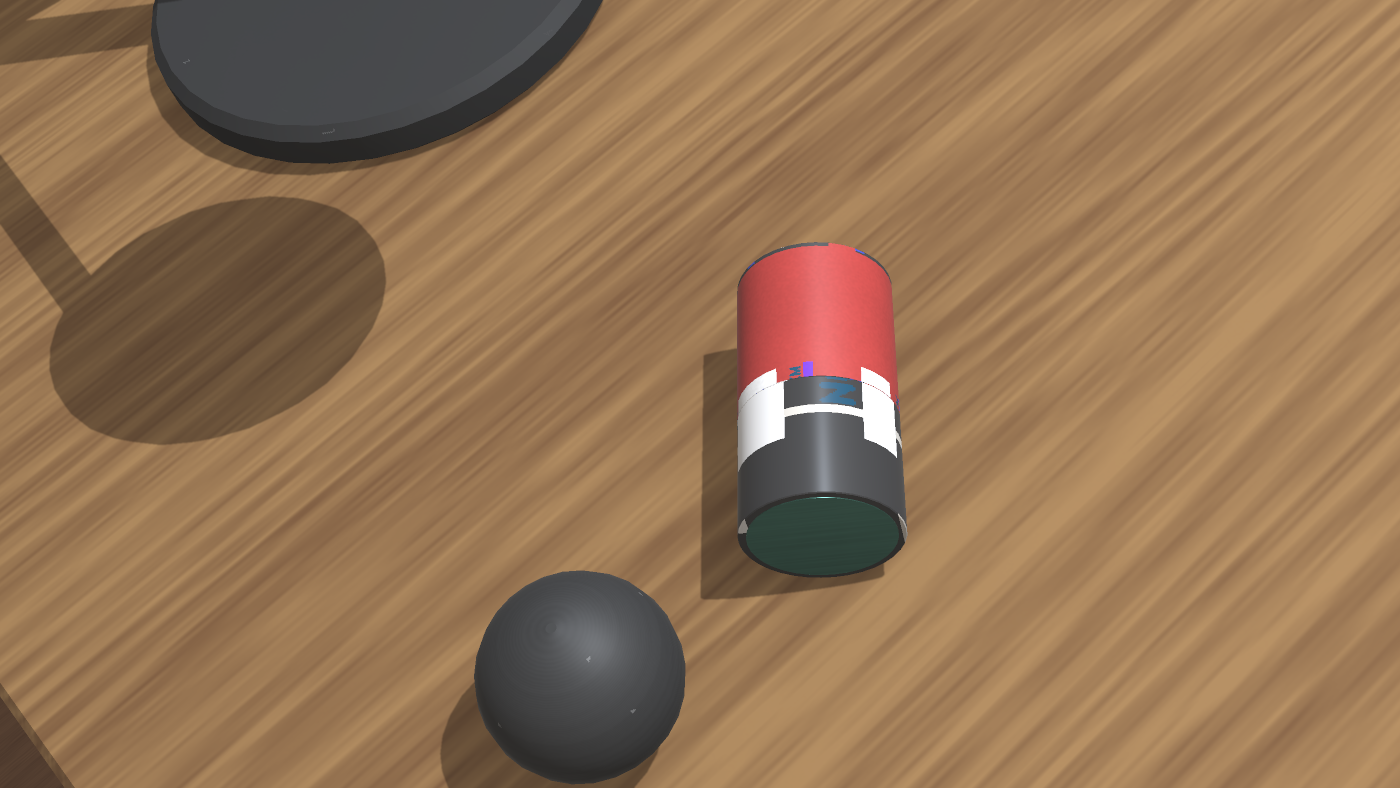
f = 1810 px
**Question:** how far apart the spot at x=567, y=751 and the battery near x=818, y=413
**Answer:** around 8.0 centimeters

**Question:** How far is the spot at x=871, y=427 from where the picture was taken?
**Answer:** around 35.0 centimeters

**Question:** Tell me if the spot at x=573, y=706 is farther away than the spot at x=390, y=17.
**Answer:** no

**Question:** Compute the norm of the vector from the ball near x=580, y=677 to the spot at x=777, y=554.
**Answer:** around 5.4 centimeters

**Question:** What depth would a depth sensor at the camera report for the ball near x=580, y=677?
**Answer:** around 32.2 centimeters

**Question:** Checking: how far is the battery near x=818, y=413 from my camera right now?
**Answer:** around 34.9 centimeters

**Question:** Estimate how far the spot at x=540, y=601 lies from the spot at x=871, y=427 in the physical scene.
**Answer:** around 7.2 centimeters

**Question:** Are the camera and the spot at x=567, y=751 separated by more than 74 centimeters?
**Answer:** no

